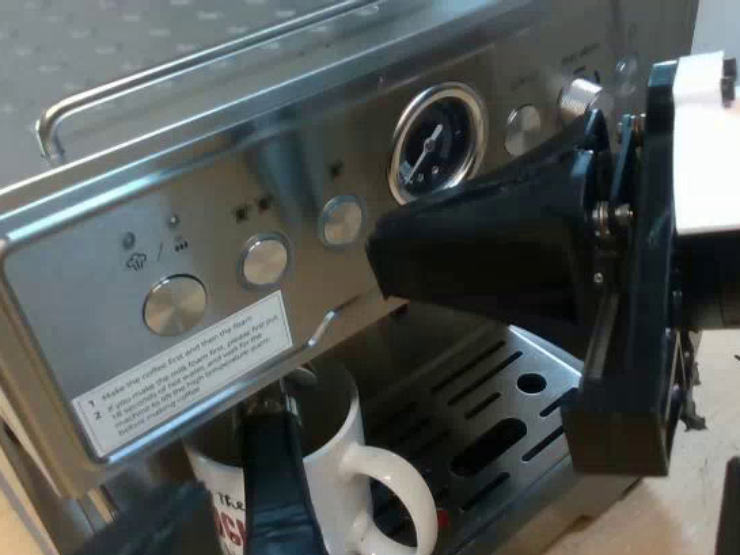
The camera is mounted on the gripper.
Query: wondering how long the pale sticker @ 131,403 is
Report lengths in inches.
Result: 2.7 in.
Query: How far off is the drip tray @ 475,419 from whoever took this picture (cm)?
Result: 49.1 cm.
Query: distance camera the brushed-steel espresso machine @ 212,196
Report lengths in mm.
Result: 225 mm.
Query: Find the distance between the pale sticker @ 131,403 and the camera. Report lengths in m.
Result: 0.240 m.
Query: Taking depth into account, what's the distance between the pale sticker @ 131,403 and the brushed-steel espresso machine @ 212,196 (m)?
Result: 0.066 m.
